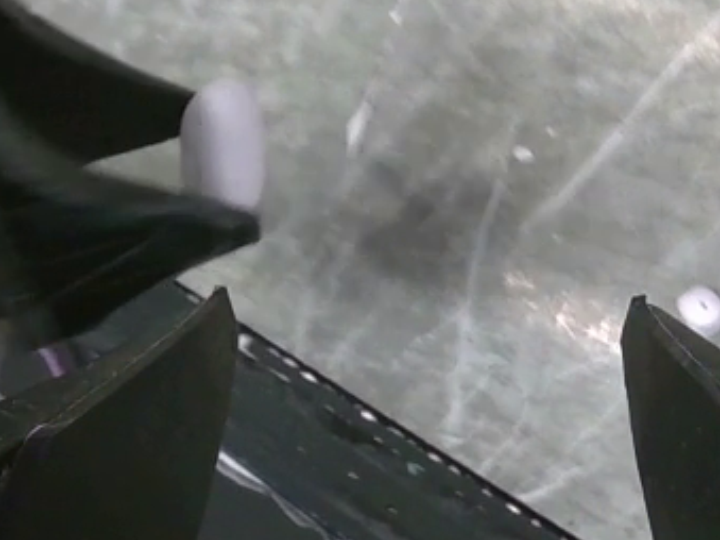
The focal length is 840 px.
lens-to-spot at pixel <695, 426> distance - 10.1 centimetres
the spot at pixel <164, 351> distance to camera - 12.0 centimetres
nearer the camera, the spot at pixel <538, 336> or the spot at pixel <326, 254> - The spot at pixel <538, 336>
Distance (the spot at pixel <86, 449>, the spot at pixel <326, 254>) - 31.0 centimetres
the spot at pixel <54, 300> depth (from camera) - 27.5 centimetres
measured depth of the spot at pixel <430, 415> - 37.2 centimetres
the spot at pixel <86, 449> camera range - 9.7 centimetres
